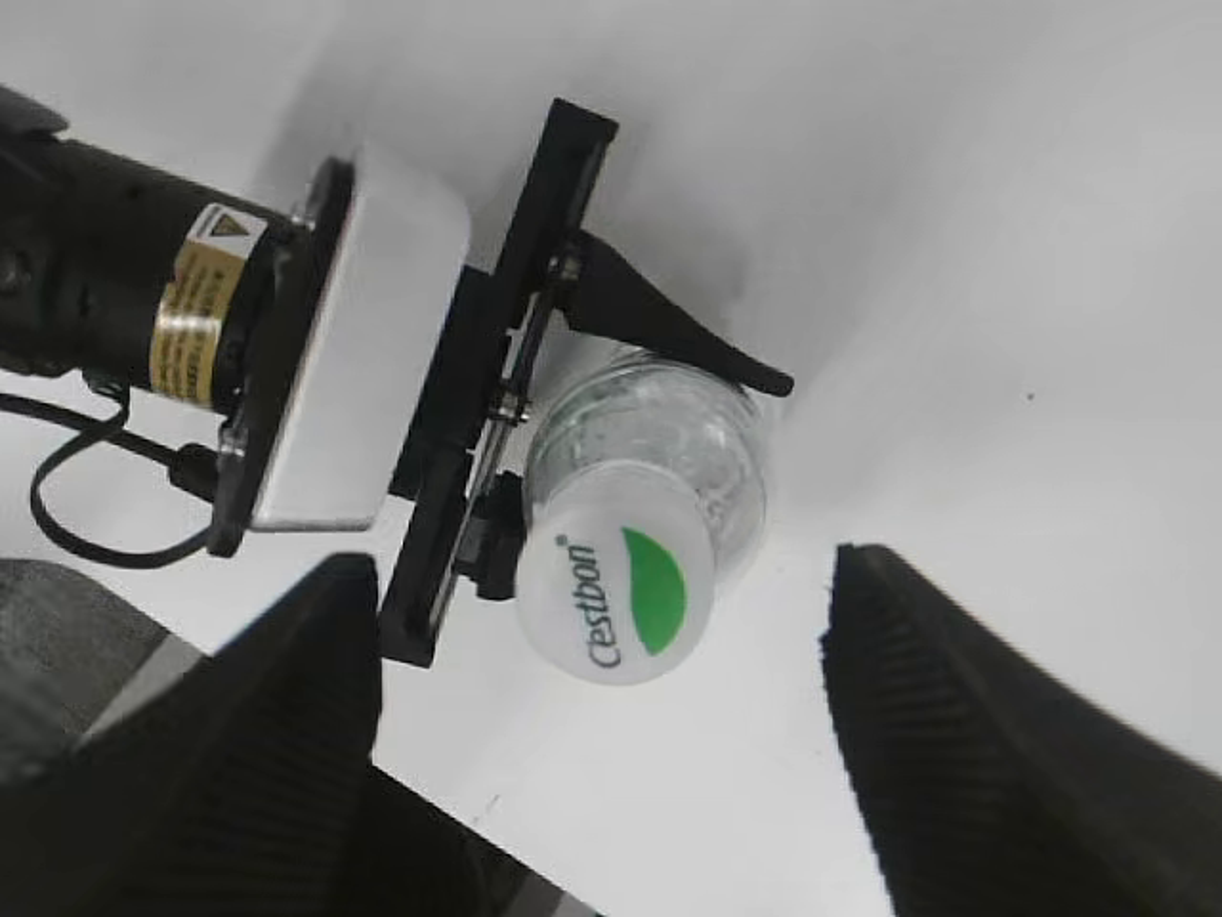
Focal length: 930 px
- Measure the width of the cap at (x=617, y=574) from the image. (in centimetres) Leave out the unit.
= 3.1
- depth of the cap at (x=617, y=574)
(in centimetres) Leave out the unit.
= 14.8
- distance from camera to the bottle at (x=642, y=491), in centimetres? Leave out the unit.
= 15.4
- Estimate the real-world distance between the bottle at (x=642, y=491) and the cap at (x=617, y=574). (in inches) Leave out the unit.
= 0.6
